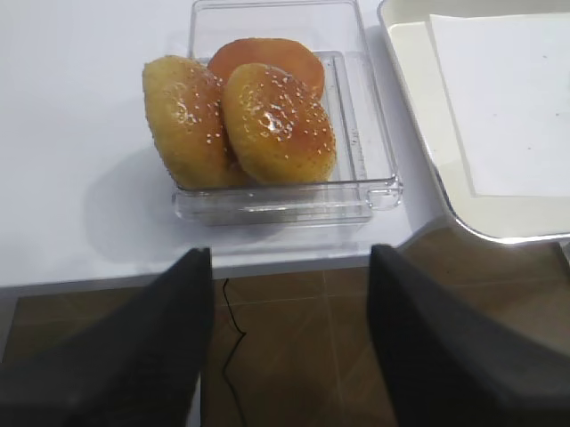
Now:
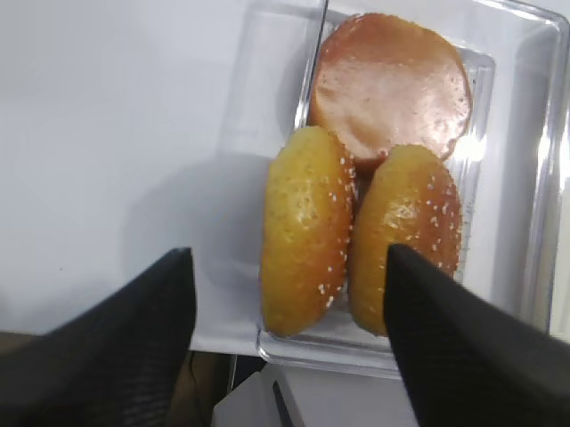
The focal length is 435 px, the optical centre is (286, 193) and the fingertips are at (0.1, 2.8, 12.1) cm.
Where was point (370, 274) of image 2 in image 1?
[239, 129]
